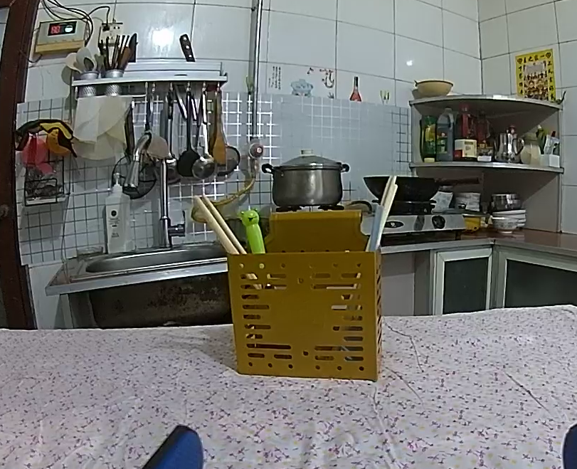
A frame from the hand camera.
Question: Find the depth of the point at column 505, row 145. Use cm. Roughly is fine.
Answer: 185 cm

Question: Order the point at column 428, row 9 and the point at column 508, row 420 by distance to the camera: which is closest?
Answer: The point at column 508, row 420

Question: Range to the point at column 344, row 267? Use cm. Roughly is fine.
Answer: 42 cm

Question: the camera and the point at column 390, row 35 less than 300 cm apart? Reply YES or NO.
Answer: YES

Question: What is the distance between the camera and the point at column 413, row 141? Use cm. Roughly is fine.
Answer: 213 cm

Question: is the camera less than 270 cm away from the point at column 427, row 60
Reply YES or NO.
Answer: YES

